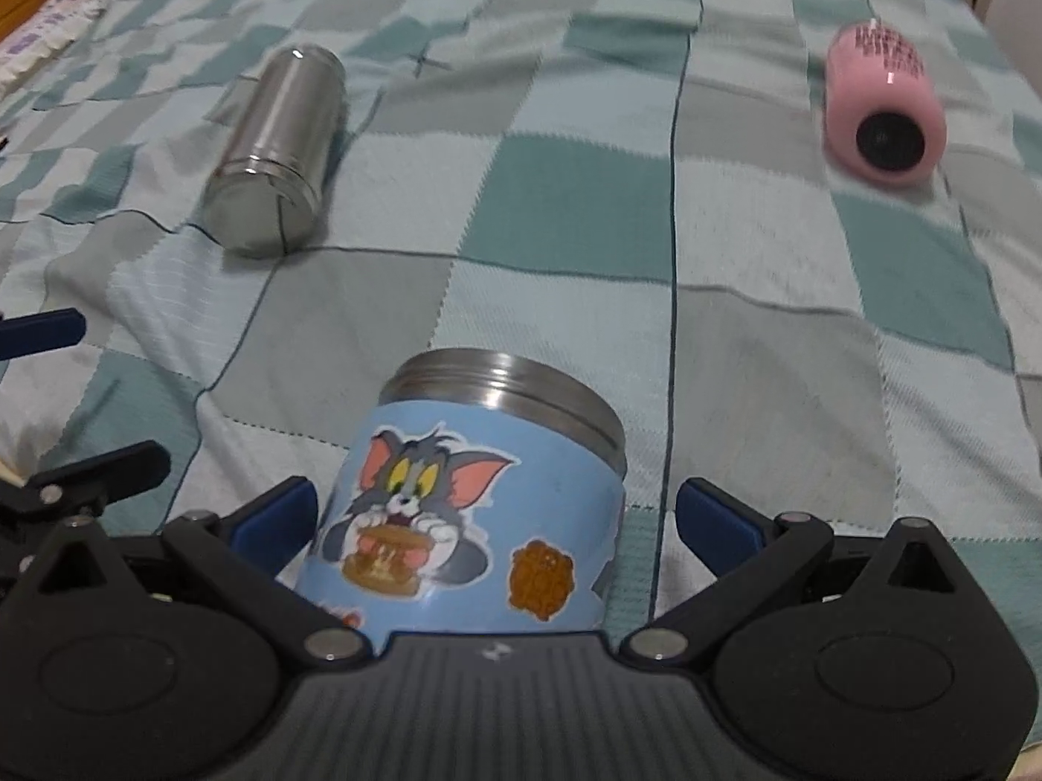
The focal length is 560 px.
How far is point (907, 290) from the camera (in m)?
0.225
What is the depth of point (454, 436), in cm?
12.5
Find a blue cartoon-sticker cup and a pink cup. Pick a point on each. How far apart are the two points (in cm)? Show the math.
Blue cartoon-sticker cup: at (474, 507), depth: about 11.5 cm
Pink cup: at (883, 114), depth: about 23.8 cm
Gap across the image: about 27.8 cm
Depth gap = 23.8 - 11.5 = 12.3 cm
Distance = sqrt(gap across the image^2 + depth gap^2) = sqrt(27.8^2 + 12.3^2) = 30.4 cm
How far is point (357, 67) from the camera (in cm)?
36.9
